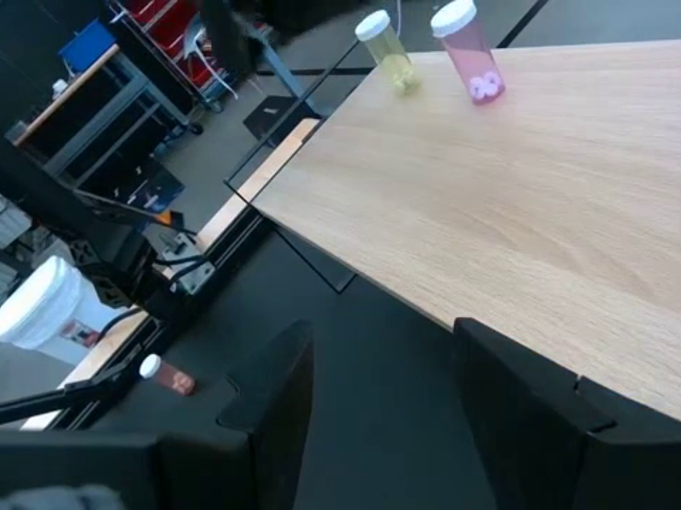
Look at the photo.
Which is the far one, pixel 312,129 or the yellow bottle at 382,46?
pixel 312,129

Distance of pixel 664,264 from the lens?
around 17.3 centimetres

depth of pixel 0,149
around 49.1 centimetres

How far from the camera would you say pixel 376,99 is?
around 39.3 centimetres

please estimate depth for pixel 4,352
around 332.3 centimetres

